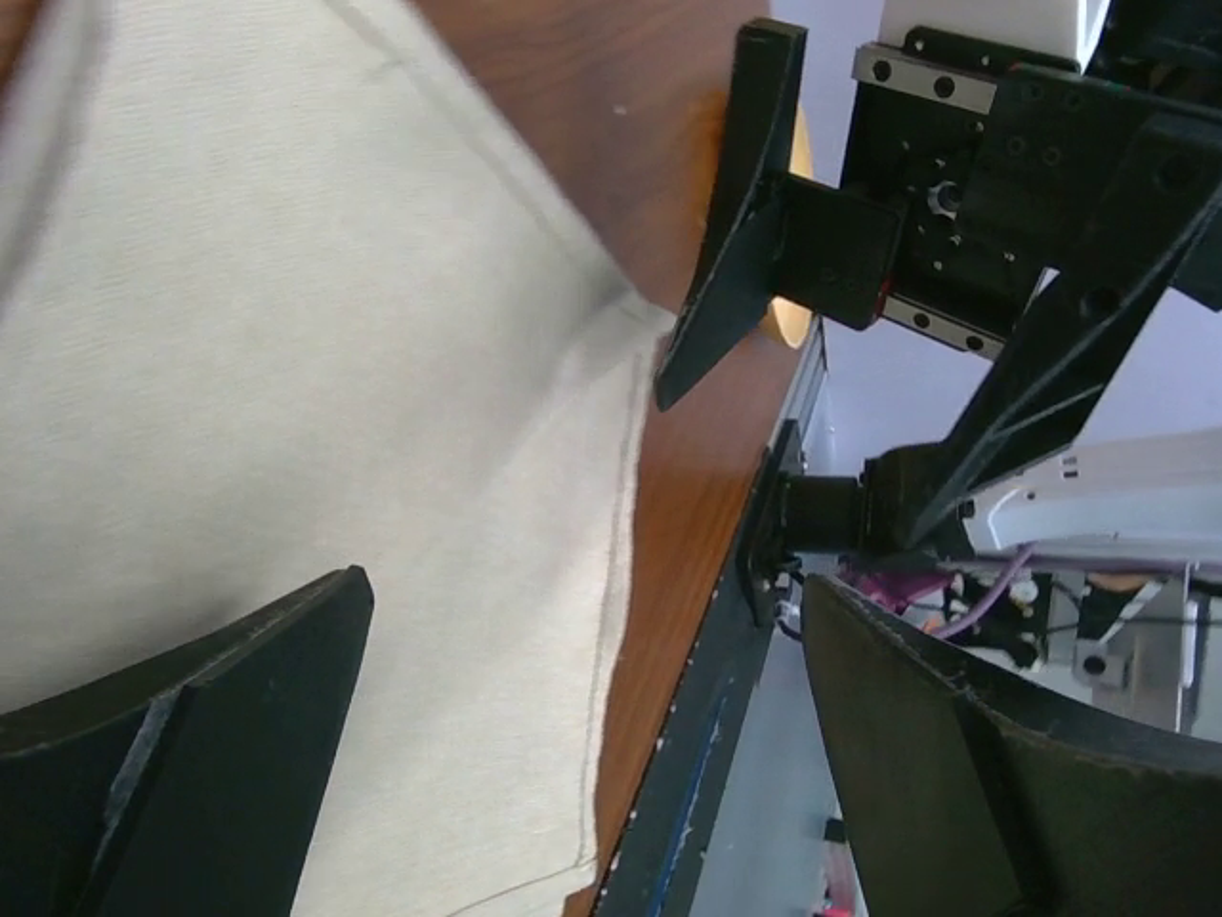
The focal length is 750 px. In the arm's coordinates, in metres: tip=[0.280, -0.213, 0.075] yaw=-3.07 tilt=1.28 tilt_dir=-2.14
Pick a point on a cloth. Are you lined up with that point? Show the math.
Cloth: at (316, 329)
Where the gripper would land, going straight down: (321, 568)
Gap right in the picture: about -0.004 m
Gap up in the picture: about 0.057 m
Picture right, in the arm's axes = (cos(yaw), sin(yaw)) = (cos(-3.07), sin(-3.07)) = (-0.997, -0.072)
Picture up, in the arm's axes = (-sin(yaw), cos(yaw)) = (0.072, -0.997)
Move = gap right * picture right + gap up * picture up = -0.004 * (-0.997, -0.072) + 0.057 * (0.072, -0.997) = (0.008, -0.057) m
New position = tip + move = (0.280, -0.213) + (0.008, -0.057) = (0.288, -0.270) m
Length of the move = sqrt(0.008^2 + (-0.057)^2) = 0.058 m
Lined up (within 0.02 m)? 0.058 >= 0.02, so no
